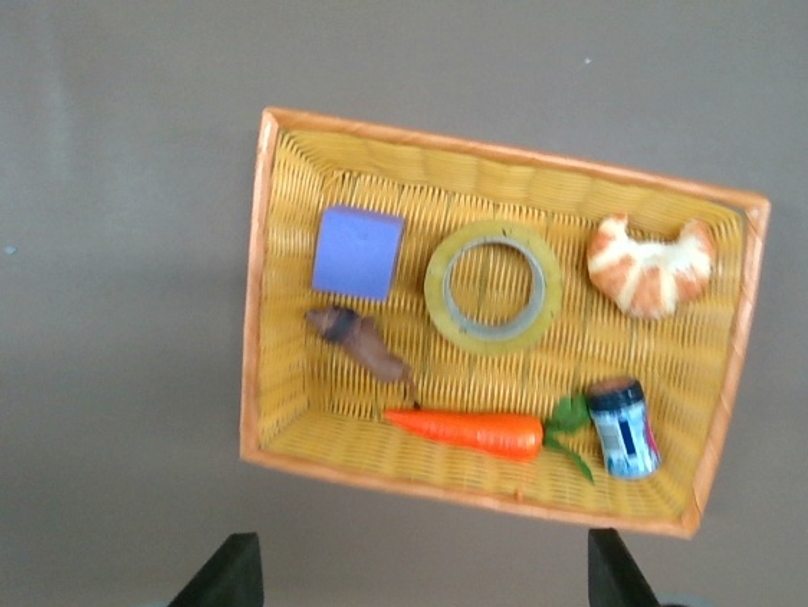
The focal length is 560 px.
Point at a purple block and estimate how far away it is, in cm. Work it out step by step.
Location: (360, 240)
Edges: (348, 296), (364, 211)
Apparent size = √((364 - 348)² + (296 - 211)²) = 86 px
Real size ≈ 6.7 cm
Depth = focal length · real size / apparent size = 560 · 6.7 / 86 = 43.6 cm
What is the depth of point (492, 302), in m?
0.499
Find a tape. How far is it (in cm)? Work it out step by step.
Location: (509, 337)
Edges: (424, 287), (561, 287)
Apparent size = 561 - 424 = 137 px
Real size ≈ 10.9 cm
Depth = focal length · real size / apparent size = 560 · 10.9 / 137 = 44.6 cm
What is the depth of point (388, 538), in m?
0.537
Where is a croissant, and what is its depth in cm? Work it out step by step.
Location: (647, 276)
Edges: (589, 263), (711, 272)
Apparent size = √((711 - 589)² + (272 - 263)²) = 122 px
Real size ≈ 9.4 cm
Depth = focal length · real size / apparent size = 560 · 9.4 / 122 = 43.1 cm
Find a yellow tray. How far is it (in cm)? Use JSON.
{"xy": [311, 423], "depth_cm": 49.5}
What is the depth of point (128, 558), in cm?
54.6
